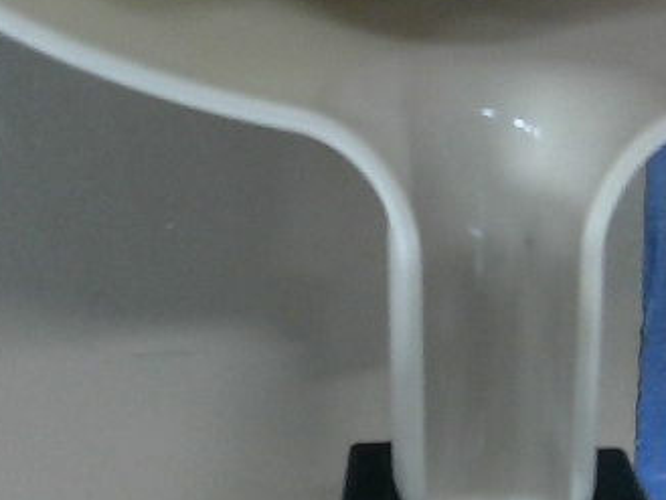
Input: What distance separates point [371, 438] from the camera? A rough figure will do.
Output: approximately 22cm
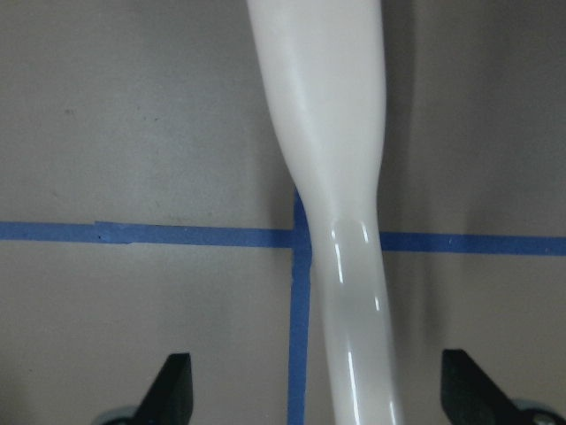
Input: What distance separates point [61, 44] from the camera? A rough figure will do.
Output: approximately 17cm
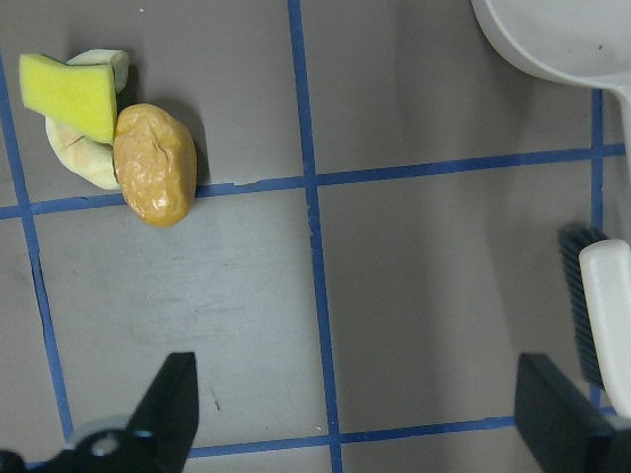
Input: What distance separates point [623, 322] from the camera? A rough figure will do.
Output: approximately 40cm
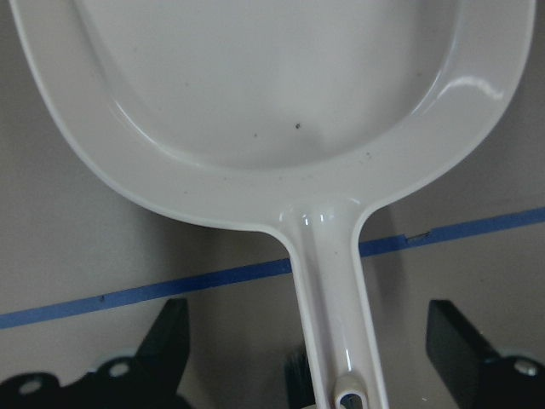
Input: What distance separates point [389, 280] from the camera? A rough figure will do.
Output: approximately 25cm
